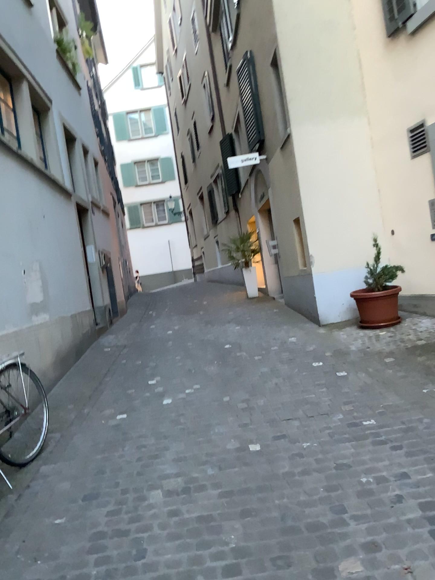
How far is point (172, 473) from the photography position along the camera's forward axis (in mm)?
2883

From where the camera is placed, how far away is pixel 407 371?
4109 millimetres

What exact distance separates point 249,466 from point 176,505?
52 centimetres

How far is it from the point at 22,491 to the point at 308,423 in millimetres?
1880

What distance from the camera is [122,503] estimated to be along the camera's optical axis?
8.59ft

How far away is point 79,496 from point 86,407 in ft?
5.62

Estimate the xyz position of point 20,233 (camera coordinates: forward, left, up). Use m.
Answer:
(4.59, 1.87, 0.48)

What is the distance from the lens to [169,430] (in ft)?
11.8

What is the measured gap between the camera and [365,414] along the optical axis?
3357 millimetres

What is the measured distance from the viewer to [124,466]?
3.06 metres

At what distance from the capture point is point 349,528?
214 centimetres

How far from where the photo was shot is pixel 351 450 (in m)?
2.86

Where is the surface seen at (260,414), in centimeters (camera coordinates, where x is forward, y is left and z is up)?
(365, -33, -99)

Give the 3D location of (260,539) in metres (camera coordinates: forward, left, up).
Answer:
(2.15, -0.20, -1.14)

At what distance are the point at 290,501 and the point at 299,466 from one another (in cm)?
35

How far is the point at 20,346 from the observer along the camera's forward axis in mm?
4453
